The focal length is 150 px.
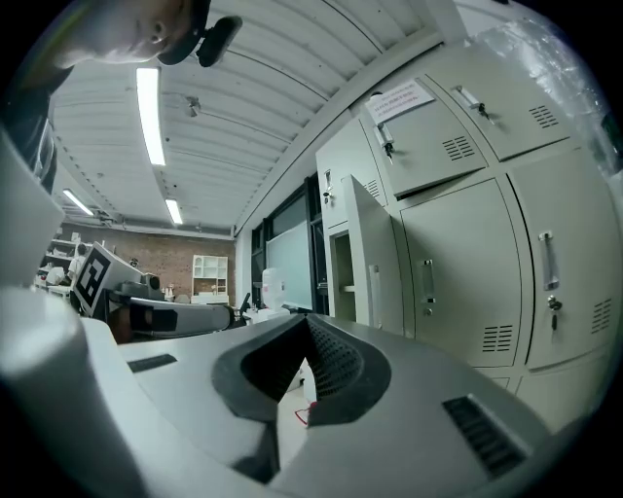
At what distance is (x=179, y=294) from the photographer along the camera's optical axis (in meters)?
3.232

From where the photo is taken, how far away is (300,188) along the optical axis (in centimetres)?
227.5

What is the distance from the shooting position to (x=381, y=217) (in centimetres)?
31.0

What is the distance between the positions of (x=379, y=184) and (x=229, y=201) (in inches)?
132.06

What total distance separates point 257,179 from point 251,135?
924 millimetres

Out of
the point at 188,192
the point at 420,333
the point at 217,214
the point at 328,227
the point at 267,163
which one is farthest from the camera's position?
the point at 217,214

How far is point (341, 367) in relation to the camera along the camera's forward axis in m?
0.068

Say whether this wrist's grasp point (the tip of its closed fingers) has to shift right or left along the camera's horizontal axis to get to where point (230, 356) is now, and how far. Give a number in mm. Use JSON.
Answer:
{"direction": "left", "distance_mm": 26}

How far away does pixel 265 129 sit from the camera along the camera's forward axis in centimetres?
150.4

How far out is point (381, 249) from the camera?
0.872ft

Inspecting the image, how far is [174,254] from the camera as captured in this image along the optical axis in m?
3.393

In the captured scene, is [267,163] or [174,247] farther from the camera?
[174,247]

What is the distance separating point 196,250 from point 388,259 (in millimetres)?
4946

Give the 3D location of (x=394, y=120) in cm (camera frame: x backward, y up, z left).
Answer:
(-34.0, 39.0, -26.6)

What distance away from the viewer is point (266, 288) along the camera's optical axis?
1.600 metres

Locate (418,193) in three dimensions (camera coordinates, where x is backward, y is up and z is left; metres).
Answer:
(-0.329, 0.137, -0.289)

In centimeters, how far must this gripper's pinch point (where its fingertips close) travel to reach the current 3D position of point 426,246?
36.3

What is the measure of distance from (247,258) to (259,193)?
195.4cm

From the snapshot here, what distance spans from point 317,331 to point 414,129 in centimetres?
52.9

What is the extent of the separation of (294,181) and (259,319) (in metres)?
1.980

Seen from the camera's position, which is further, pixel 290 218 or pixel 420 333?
pixel 290 218

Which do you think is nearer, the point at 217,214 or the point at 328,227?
the point at 328,227

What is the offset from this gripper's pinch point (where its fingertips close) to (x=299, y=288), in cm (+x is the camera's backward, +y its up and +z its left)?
(-201.7, -60.5, 14.9)

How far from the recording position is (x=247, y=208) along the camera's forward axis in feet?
10.769

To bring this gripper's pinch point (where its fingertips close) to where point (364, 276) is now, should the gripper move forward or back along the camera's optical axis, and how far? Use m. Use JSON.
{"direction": "forward", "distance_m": 0.089}

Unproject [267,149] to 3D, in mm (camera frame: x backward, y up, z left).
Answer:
(-1810, 1333, 597)

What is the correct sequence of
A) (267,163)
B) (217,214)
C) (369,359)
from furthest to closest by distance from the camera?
(217,214) > (267,163) > (369,359)
